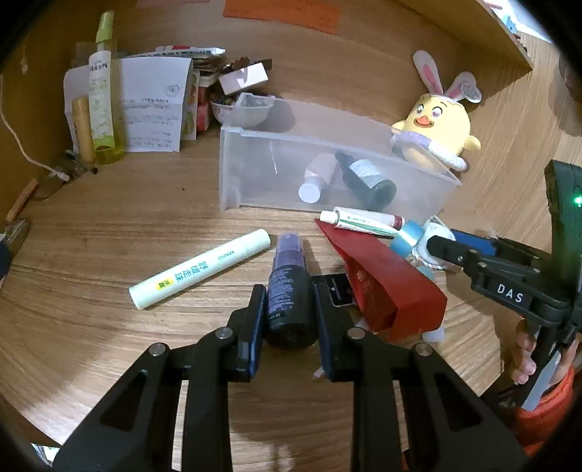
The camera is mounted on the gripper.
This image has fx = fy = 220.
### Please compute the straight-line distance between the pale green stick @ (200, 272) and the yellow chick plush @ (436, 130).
Straight line: 43.3 cm.

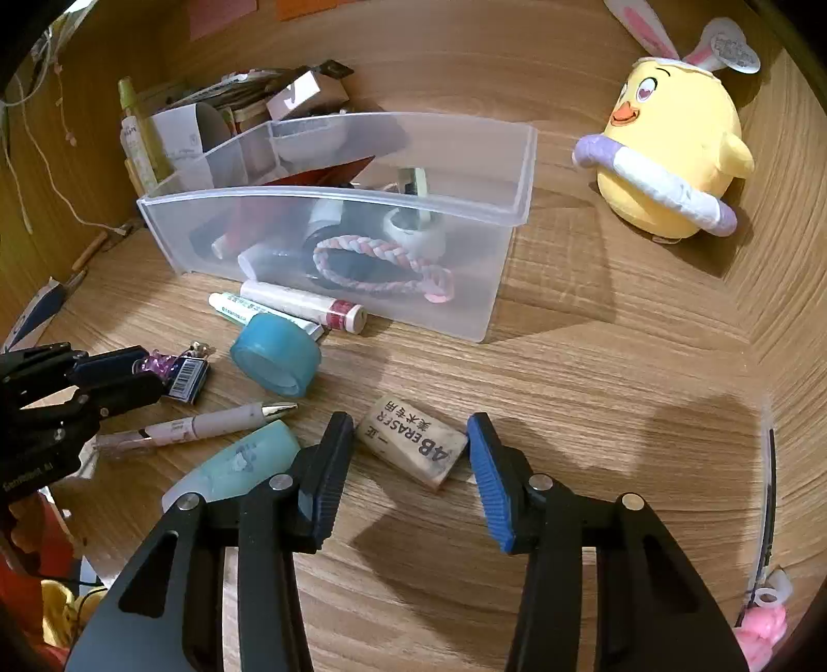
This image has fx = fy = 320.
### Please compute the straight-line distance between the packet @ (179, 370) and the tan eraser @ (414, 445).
Straight line: 13.5 cm.

